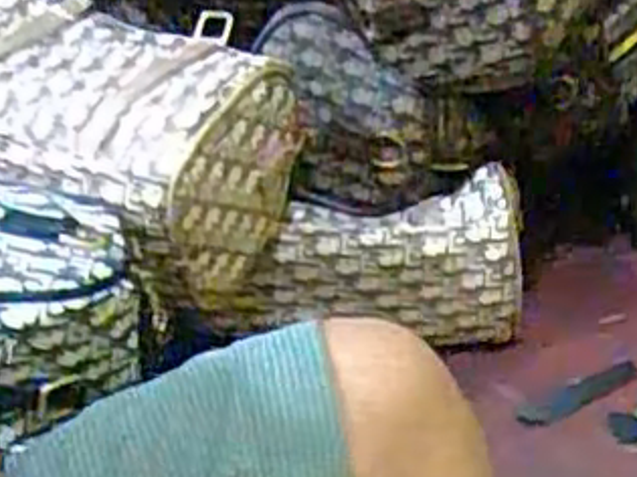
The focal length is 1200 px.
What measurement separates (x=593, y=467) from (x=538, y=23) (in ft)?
0.92

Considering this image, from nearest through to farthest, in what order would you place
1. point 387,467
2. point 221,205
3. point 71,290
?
point 387,467
point 71,290
point 221,205

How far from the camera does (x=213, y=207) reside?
0.69 meters

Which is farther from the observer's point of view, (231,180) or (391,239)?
(391,239)

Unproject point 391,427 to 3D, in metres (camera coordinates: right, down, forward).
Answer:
(0.030, 0.078, 0.491)

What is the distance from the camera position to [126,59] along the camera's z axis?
0.77 meters

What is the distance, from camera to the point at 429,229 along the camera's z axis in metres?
0.78

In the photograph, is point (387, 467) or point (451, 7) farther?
point (451, 7)

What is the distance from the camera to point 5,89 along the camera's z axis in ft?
2.39

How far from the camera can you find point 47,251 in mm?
594

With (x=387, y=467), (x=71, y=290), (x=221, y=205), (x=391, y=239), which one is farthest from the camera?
(x=391, y=239)

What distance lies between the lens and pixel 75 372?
59.1 centimetres

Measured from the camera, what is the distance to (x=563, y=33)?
27.24 inches

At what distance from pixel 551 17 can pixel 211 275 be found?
0.807 ft

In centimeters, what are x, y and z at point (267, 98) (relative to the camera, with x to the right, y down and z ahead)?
(-2.9, -8.3, 72.6)

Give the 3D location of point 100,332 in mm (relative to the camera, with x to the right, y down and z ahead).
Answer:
(-105, 46, 592)

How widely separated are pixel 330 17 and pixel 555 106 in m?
0.16

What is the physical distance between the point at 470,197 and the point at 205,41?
19.7 cm

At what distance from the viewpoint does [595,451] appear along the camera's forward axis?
75.4 centimetres

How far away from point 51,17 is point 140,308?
27.3 cm

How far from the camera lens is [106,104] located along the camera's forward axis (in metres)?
0.70

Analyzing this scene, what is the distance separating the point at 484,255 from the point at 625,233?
0.460 ft

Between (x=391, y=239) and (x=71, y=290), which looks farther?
(x=391, y=239)
